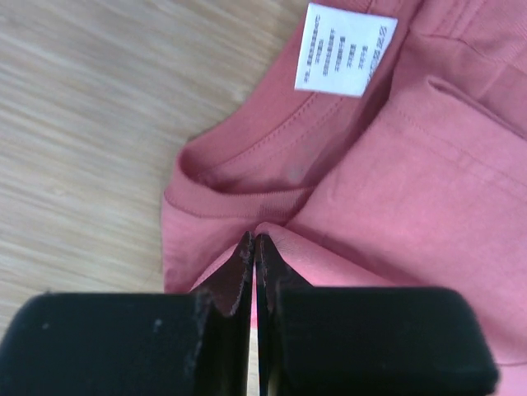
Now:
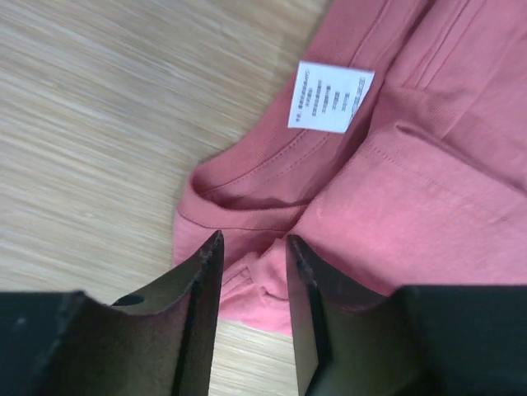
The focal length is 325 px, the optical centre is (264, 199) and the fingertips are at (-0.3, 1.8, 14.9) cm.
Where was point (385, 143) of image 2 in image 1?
[412, 105]
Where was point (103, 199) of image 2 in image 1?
[74, 172]
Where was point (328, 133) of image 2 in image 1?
[341, 97]
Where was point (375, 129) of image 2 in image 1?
[399, 89]
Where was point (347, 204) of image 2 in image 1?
[362, 183]
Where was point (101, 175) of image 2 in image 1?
[71, 142]
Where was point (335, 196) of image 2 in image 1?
[349, 174]
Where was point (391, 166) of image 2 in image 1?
[418, 134]
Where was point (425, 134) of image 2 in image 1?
[459, 92]
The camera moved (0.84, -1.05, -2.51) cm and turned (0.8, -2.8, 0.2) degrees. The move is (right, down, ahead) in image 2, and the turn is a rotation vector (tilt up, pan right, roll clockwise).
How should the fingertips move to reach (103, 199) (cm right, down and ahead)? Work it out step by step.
Match in image 1: (74, 172)
Lens distortion: small
Corrected for the turn = (74, 172) rotated by (-0.8, 2.8, -0.2) degrees = (95, 178)
Parallax in y = 178 - 199 = -21 px
Pixels from centre = 178 - 199 = -21 px
Depth = (focal length * move down - pixels from centre * move ahead) / parallax = (325 * (-1.05) - (-21) * (-2.51)) / (-21) = (-341.25 - 52.71) / (-21) = -393.96 / (-21) = 18.8 cm
Right of the camera = (x - centre x) * depth / focal length = (103 - 264) * 18.8 / 325 = -9.3 cm
Down from the camera = (y - centre y) * depth / focal length = (199 - 199) * 18.8 / 325 = 0.0 cm
From the fingertips = (right, down, depth) - fingertips = (-9.3, 0.0, 18.8) - (-0.3, 1.8, 14.9) = (-9.0, -1.8, 3.9) cm
If I closed now, would that point be between the fingertips? no
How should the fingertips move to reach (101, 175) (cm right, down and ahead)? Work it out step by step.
Match in image 1: (71, 142)
Lens distortion: small
Corrected for the turn = (71, 142) rotated by (-0.8, 2.8, -0.2) degrees = (92, 149)
Parallax in y = 149 - 175 = -26 px
Pixels from centre = 149 - 199 = -50 px
Depth = (focal length * move down - pixels from centre * move ahead) / parallax = (325 * (-1.05) - (-50) * (-2.51)) / (-26) = (-341.25 - 125.5) / (-26) = -466.75 / (-26) = 18.0 cm
Right of the camera = (x - centre x) * depth / focal length = (101 - 264) * 18.0 / 325 = -9.0 cm
Down from the camera = (y - centre y) * depth / focal length = (175 - 199) * 18.0 / 325 = -1.3 cm
From the fingertips = (right, down, depth) - fingertips = (-9.0, -1.3, 18.0) - (-0.3, 1.8, 14.9) = (-8.7, -3.1, 3.1) cm
If I closed now, would that point be between the fingertips? no
